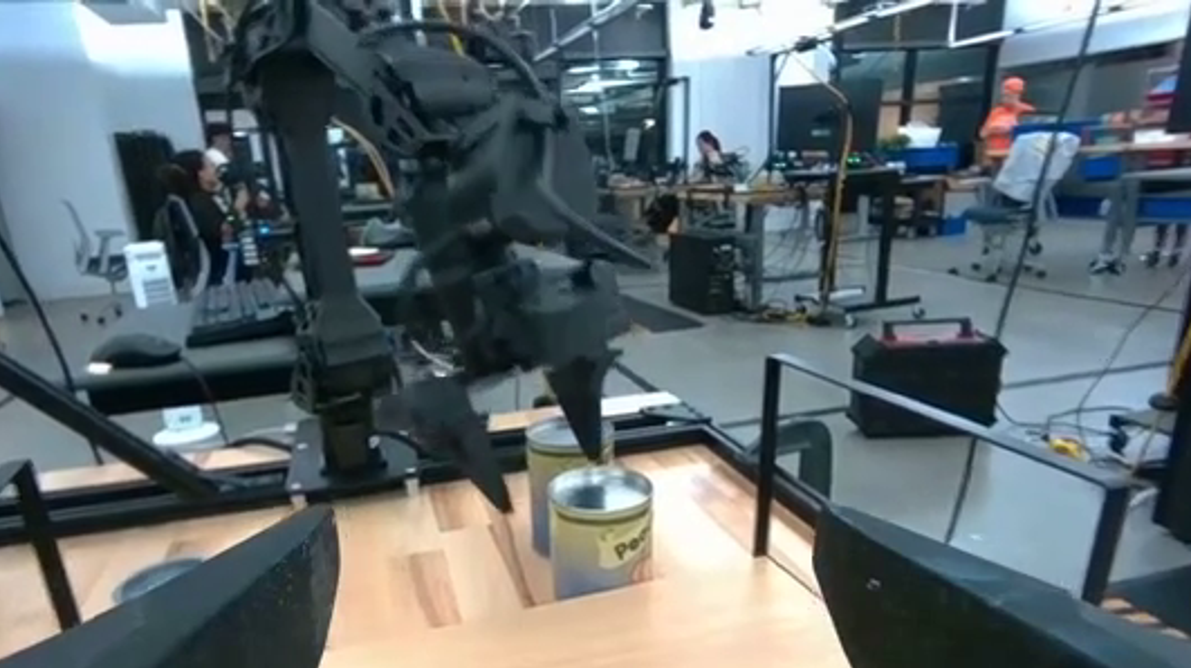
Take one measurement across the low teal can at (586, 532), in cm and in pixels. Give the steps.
Actual size ~ 6.6 cm
Opposite edges: (552, 532), (651, 532)
Size in the image = 651 - 552 = 99 px
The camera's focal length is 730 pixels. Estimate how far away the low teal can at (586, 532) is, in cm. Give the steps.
Distance = focal length * actual size / size in the image = 730 * 6.6 / 99 = 48.7 cm
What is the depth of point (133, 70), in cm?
421.2
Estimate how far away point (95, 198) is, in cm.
439.0
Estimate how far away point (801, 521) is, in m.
0.60
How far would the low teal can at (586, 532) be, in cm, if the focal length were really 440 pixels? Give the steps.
Distance = focal length * actual size / size in the image = 440 * 6.6 / 99 = 29.3 cm
